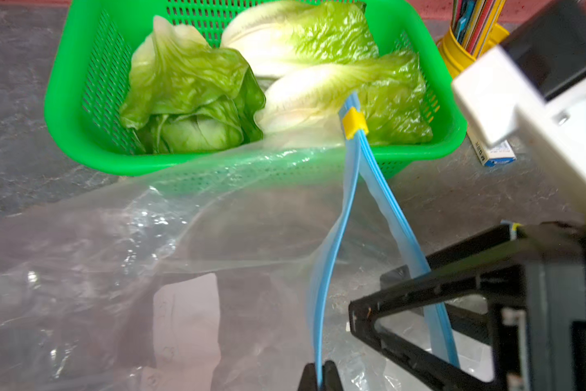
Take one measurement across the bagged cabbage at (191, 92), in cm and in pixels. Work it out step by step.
Physical span ≈ 12.5 cm
Endpoints: (129, 78), (261, 108)
Apparent span = √((261 − 129)² + (108 − 78)²) = 135 px
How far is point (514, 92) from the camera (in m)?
0.099
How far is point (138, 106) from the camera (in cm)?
22.3
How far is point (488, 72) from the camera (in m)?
0.103
